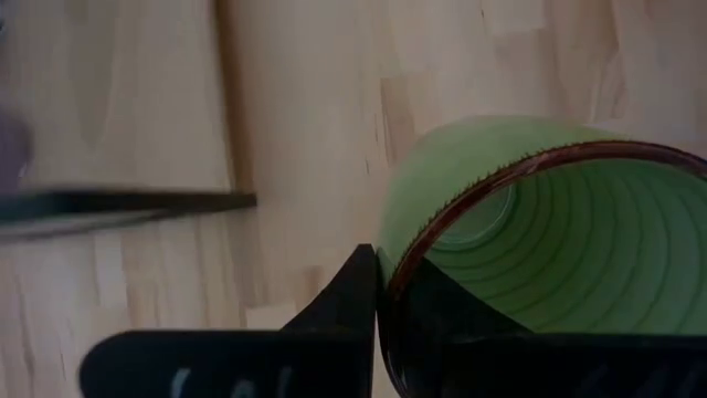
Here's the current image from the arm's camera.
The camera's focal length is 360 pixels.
### is point (227,34) further away than 70 centimeters from cam
No

### How far apart, point to point, are point (278,219) and point (343,39)?
15.2 centimeters

### Measure point (289,175) to point (227,34), straight line.
12.6 centimeters

### Please tell me the depth of point (278,219) as seen from the camera.
28.3 centimeters

### Measure the straight-line distance from point (388,122) to point (333,81).
5.5 centimeters

### At what distance from the camera does point (333,81) appear?
28.3 centimeters

### What's the camera depth reading for point (343,39)?
28.4 centimeters

### Range to point (289,175)?
28.4 centimeters

